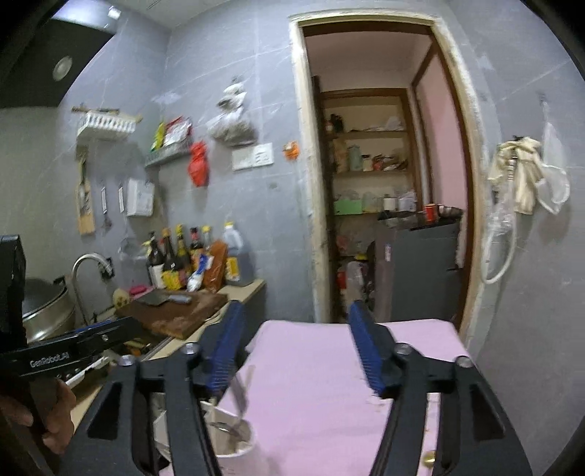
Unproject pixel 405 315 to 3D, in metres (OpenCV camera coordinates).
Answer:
(0.665, 0.405, 1.185)

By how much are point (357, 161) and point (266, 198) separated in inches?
55.13

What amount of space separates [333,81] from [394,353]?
233.2 cm

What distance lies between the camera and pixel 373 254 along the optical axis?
1750 millimetres

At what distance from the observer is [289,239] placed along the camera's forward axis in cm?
87.9

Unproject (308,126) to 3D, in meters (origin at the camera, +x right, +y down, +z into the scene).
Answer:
(0.054, -0.461, 0.770)

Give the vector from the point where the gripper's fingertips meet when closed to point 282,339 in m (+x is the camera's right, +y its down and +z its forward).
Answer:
(-0.028, 0.180, 0.370)

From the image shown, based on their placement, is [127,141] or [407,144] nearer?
[127,141]

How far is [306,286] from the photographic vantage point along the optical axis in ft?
2.979

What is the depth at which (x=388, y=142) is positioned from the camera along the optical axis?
1.876 meters

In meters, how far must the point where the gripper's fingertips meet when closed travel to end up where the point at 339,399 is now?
0.301

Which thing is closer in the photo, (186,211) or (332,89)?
(186,211)

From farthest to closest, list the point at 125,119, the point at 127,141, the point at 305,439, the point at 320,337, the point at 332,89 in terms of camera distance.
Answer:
the point at 332,89 → the point at 127,141 → the point at 125,119 → the point at 320,337 → the point at 305,439

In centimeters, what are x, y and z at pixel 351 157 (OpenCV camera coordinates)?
(53.5, -82.7, 192.8)

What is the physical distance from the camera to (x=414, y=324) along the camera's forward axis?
0.478 metres

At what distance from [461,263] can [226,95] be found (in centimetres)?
143.3

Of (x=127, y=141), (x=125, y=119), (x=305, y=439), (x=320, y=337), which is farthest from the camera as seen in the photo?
(x=127, y=141)

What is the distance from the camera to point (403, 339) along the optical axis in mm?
442

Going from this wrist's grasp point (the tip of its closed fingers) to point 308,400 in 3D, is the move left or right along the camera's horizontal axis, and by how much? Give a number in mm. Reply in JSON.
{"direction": "right", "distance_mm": 23}

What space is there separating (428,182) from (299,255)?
4.882ft

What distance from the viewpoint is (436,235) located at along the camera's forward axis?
1.063 m

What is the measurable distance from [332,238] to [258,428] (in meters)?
1.468

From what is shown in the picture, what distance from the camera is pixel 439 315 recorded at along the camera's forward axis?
1.140 metres

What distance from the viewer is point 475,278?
729mm

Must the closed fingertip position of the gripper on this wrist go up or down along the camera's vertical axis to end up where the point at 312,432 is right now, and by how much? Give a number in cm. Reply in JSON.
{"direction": "down", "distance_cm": 24.2}

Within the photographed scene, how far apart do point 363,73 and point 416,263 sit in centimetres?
183.4

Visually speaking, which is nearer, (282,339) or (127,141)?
(282,339)
